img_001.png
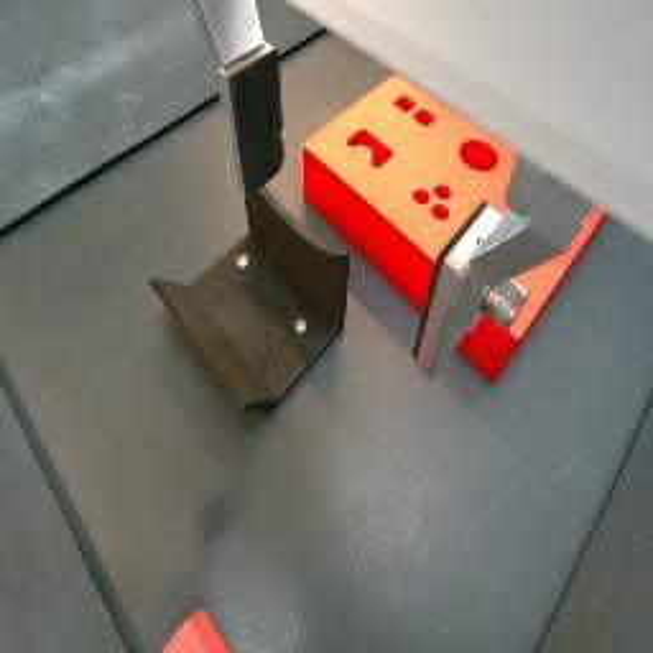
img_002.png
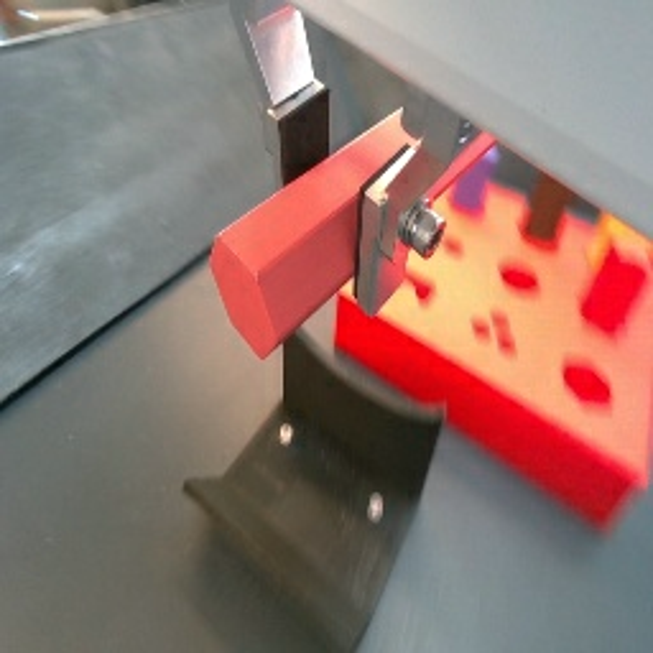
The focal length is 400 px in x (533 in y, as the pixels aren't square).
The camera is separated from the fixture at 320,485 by 0.277 m.
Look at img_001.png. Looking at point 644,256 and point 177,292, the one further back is point 644,256.
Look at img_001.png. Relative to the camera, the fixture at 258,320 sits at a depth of 0.338 m.
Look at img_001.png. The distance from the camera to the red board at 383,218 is 0.335 m.
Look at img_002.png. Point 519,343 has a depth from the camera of 0.305 m.
